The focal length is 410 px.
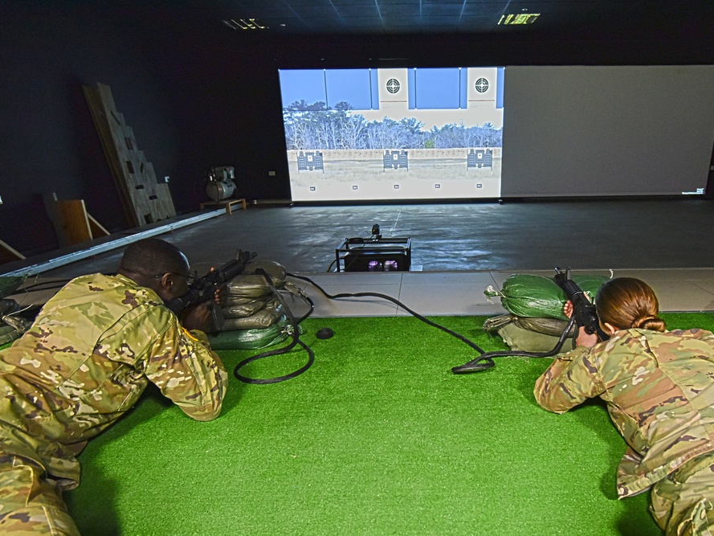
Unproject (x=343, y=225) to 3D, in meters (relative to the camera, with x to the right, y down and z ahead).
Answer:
(-0.24, -0.77, 7.32)

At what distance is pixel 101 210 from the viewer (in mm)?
6995

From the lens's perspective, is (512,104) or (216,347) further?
(512,104)

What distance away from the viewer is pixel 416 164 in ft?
32.7

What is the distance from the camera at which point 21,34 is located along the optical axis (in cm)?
557

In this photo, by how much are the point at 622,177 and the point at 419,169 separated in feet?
16.0

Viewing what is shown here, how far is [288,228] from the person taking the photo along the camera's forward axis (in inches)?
284

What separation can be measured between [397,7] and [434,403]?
7648mm

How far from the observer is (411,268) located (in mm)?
4374

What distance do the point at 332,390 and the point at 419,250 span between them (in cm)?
353

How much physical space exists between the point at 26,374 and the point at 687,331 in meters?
2.07

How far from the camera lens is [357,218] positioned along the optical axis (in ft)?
26.4

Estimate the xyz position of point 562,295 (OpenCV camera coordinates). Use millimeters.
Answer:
(1057, 140, 2053)

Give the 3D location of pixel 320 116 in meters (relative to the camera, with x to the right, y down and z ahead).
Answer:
(-0.89, -3.72, 9.97)

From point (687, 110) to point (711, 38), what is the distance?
5.10 ft

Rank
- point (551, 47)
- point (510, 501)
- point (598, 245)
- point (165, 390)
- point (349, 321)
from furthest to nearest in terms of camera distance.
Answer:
1. point (551, 47)
2. point (598, 245)
3. point (349, 321)
4. point (165, 390)
5. point (510, 501)

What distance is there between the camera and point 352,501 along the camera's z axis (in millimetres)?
1293

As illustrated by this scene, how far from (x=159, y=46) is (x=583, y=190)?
1040 centimetres

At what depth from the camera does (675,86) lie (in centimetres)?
913

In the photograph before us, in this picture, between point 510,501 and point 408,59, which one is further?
point 408,59

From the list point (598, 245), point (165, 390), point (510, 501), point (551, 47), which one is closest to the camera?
point (510, 501)

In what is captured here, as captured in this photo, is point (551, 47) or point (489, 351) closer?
point (489, 351)

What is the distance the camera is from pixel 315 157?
33.5 feet
